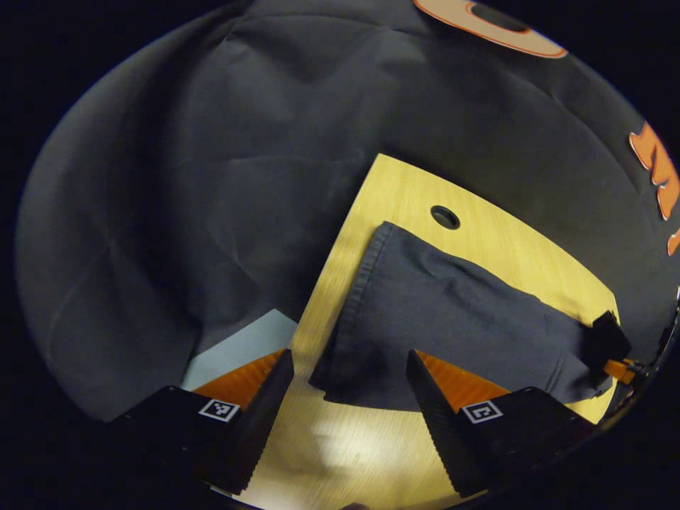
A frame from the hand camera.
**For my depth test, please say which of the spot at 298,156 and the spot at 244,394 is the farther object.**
That's the spot at 298,156.

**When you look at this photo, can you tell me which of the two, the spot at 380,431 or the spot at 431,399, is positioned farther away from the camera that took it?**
The spot at 380,431 is more distant.

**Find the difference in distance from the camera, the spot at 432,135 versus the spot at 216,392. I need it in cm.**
27.1 centimeters.

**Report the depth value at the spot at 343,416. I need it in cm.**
About 13.4 centimeters.

